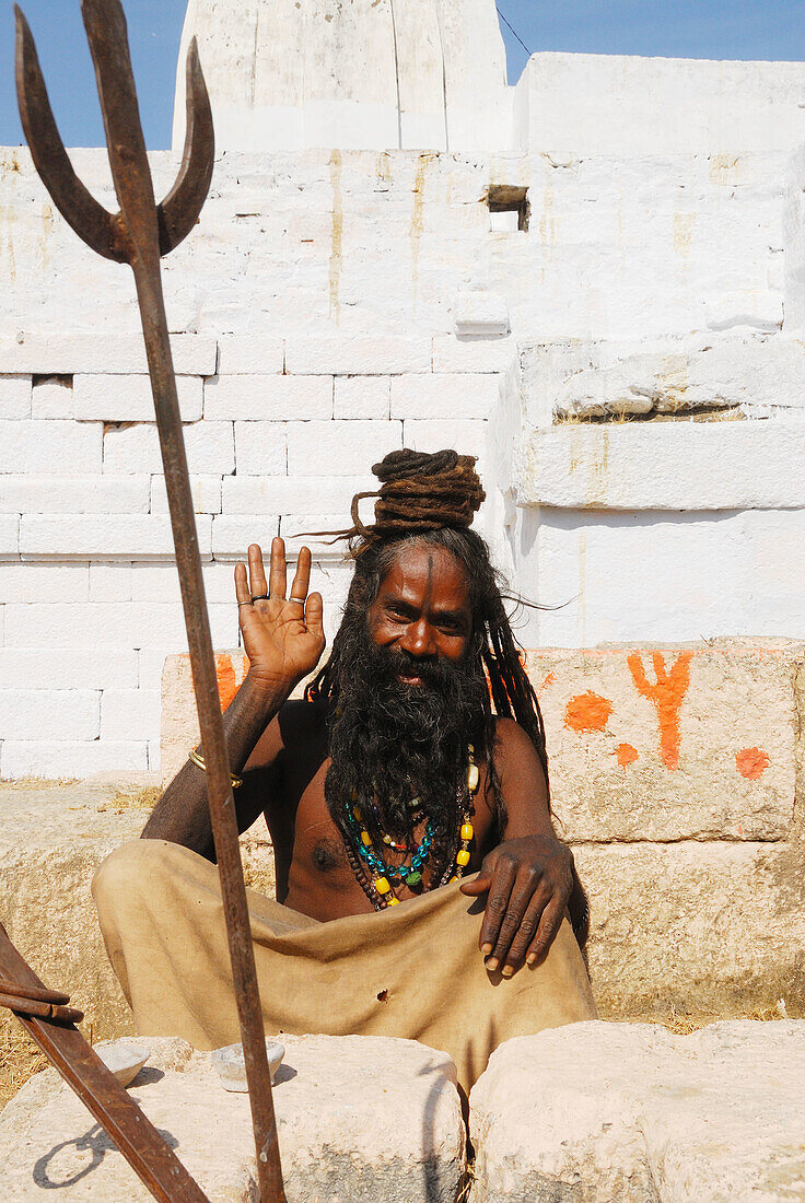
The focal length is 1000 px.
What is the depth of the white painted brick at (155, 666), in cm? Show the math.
Endpoints: (154, 648), (154, 689)
Real size: about 30.6 cm
Size in pixels = 689 - 648 = 41 px
Depth = focal length * real size / size in pixels = 1000 * 30.6 / 41 = 746.3 cm
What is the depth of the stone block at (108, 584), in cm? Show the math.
Endpoints: (89, 581), (131, 581)
Real size: about 31.7 cm
Size in pixels = 131 - 89 = 42 px
Depth = focal length * real size / size in pixels = 1000 * 31.7 / 42 = 754.8 cm
